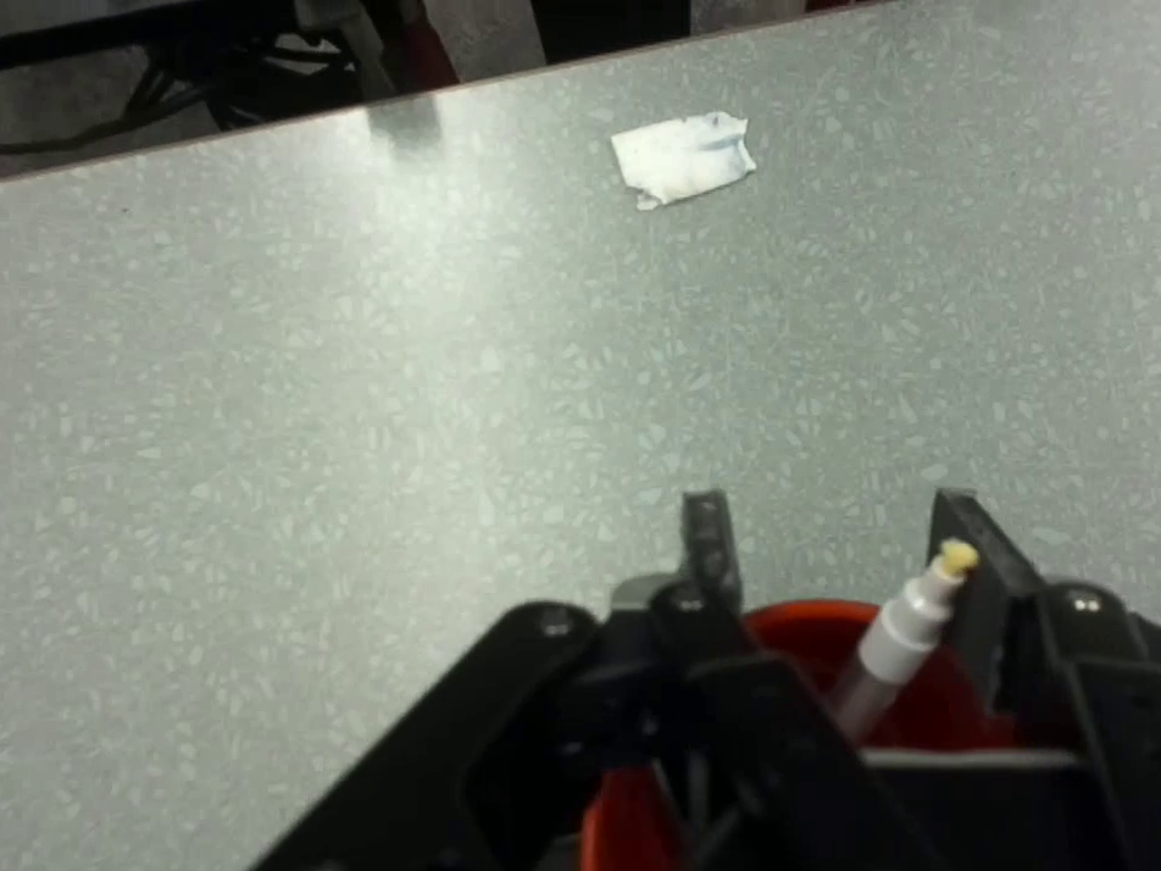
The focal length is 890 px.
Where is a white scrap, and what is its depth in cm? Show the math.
Pixel: (683, 160)
Endpoints: (621, 175), (744, 139)
Apparent size = √((744 − 621)² + (175 − 139)²) = 128 px
Physical size ≈ 3.9 cm
Distance = focal length × physical size ÷ apparent size = 890 × 3.9 ÷ 128 = 27.1 cm
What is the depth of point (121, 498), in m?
0.260
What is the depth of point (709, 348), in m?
0.262
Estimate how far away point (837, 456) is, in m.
0.256
